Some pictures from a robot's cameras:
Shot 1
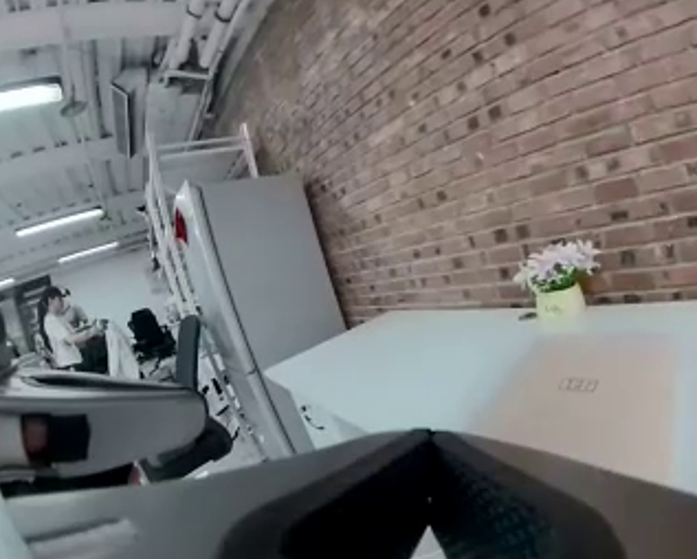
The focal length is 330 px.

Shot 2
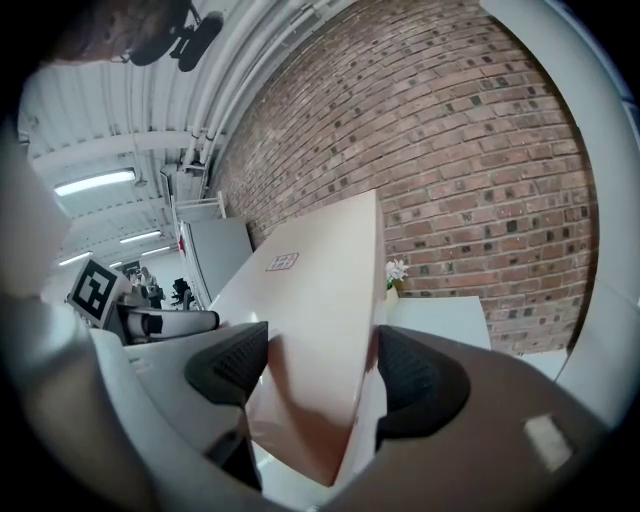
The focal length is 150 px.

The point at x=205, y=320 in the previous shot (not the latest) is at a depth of 69 in.
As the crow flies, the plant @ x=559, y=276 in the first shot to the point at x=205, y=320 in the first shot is 65 in.
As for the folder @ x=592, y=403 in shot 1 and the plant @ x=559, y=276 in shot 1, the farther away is the plant.
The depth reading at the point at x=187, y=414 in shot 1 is 6 in.
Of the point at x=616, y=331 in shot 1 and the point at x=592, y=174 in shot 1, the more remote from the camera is the point at x=592, y=174 in shot 1.
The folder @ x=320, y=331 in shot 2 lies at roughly 3 in from the camera.
